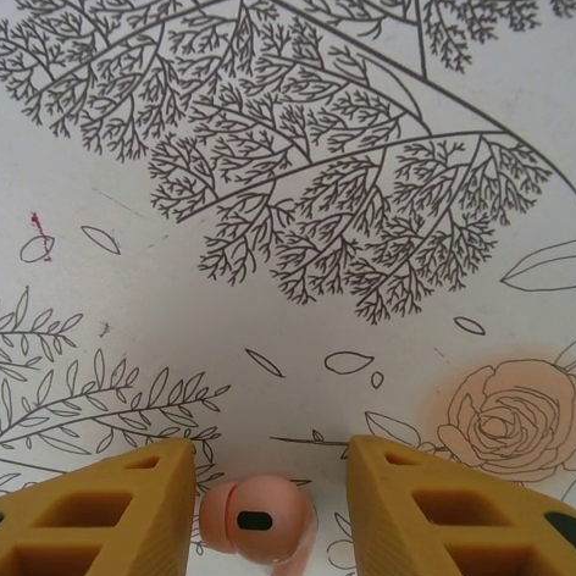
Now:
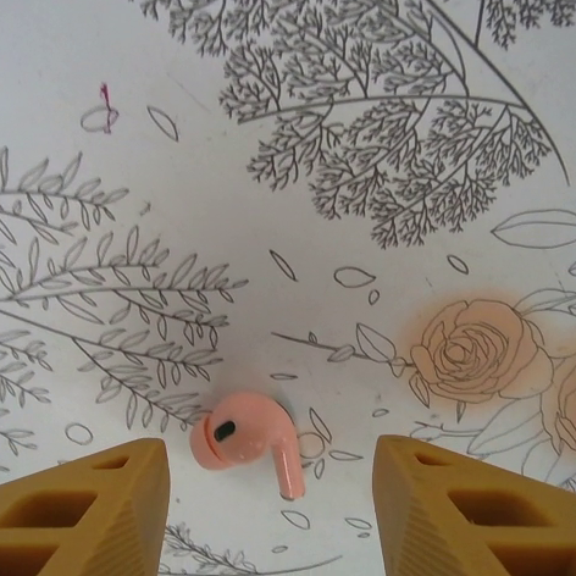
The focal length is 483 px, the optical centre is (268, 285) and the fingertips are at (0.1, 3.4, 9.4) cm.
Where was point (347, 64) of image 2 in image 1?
[280, 133]
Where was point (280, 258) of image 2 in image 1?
[258, 355]
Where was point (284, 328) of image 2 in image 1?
[283, 430]
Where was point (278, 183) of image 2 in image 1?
[237, 276]
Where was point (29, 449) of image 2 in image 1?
out of view
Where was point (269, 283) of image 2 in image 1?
[253, 384]
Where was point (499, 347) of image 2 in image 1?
[548, 412]
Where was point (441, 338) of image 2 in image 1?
[471, 413]
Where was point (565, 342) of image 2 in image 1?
out of view
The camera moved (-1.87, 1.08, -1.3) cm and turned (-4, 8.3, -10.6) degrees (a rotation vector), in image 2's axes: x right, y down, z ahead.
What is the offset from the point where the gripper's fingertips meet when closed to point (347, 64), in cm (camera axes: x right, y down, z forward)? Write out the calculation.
In image 1: (280, 133)
Lens distortion: small
Corrected for the turn = (280, 133) rotated by (4, -8.3, 10.6) degrees = (241, 93)
Disparity in x = 241 - 347 = -106 px
Pixels from centre = 241 - 268 = -27 px
Depth = (focal length × move right - pixels from centre × move ahead) / disparity = (483 × (-1.87) - (-27) × (-1.3)) / (-106) = (-903.21 - 35.1) / (-106) = -938.31 / (-106) = 8.9 cm
Right of the camera = (x - centre x) × depth / focal length = (347 - 268) × 8.9 / 483 = 1.5 cm
Down from the camera = (y - centre y) × depth / focal length = (64 - 285) × 8.9 / 483 = -4.1 cm
Offset = (right, down, depth) - fingertips = (1.5, -4.1, 8.9) - (0.1, 3.4, 9.4) = (1.4, -7.5, -0.5) cm
Between the fingers? no
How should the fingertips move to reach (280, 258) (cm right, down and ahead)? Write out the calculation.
In image 1: (258, 355)
Lens distortion: small
Corrected for the turn = (258, 355) rotated by (4, -8.3, 10.6) degrees = (178, 312)
Disparity in x = 178 - 280 = -102 px
Pixels from centre = 178 - 268 = -90 px
Depth = (focal length × move right - pixels from centre × move ahead) / disparity = (483 × (-1.87) - (-90) × (-1.3)) / (-102) = (-903.21 - 117) / (-102) = -1020.21 / (-102) = 10.0 cm
Right of the camera = (x - centre x) × depth / focal length = (280 - 268) × 10.0 / 483 = 0.2 cm
Down from the camera = (y - centre y) × depth / focal length = (258 - 285) × 10.0 / 483 = -0.6 cm
Offset = (right, down, depth) - fingertips = (0.2, -0.6, 10.0) - (0.1, 3.4, 9.4) = (0.1, -4.0, 0.6) cm
Between the fingers? no
